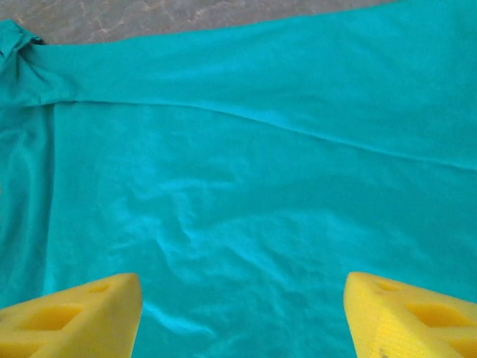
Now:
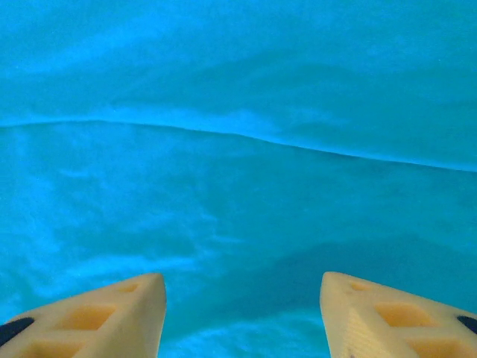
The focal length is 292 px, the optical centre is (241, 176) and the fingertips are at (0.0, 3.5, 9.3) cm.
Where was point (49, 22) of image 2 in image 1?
[180, 54]
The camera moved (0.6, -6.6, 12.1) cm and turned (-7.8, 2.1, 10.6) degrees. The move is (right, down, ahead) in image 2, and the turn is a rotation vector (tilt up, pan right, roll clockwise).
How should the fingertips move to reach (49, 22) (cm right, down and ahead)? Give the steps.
In image 1: (180, 54)
Lens distortion: small
Corrected for the turn = (180, 54) rotated by (7.8, -2.1, -10.6) degrees = (137, 19)
Shift in x = 137 − 49 = 88 px
Pixels from centre = 137 − 241 = -104 px
Depth = (focal length × move right − pixels from centre × move ahead) ÷ shift = (292 × 0.6 − (-104) × 12.1) ÷ 88 = (175.2 − (-1258.4)) ÷ 88 = 1433.6 ÷ 88 = 16.3 cm
Right of the camera ≈ -10.8 cm
Down from the camera ≈ -8.7 cm
Offset = (right, down, depth) − fingertips = (-10.8, -8.7, 16.3) − (0.0, 3.5, 9.3) = (-10.8, -12.2, 7.0) cm
Would the fingertips close on that exact spot? no
